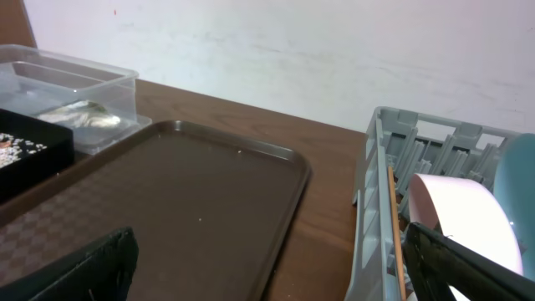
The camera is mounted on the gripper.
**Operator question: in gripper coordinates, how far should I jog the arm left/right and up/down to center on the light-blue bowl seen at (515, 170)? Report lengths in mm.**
216 mm to the right, 43 mm down

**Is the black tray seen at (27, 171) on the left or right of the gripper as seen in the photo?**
left

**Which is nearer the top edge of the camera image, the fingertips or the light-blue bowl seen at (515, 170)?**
the light-blue bowl seen at (515, 170)

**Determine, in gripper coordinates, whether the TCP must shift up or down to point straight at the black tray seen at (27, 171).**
down

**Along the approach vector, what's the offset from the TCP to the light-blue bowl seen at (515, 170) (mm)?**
134 mm

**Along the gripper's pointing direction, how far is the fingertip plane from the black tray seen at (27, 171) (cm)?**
22.3 cm

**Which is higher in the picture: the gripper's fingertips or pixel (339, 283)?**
the gripper's fingertips

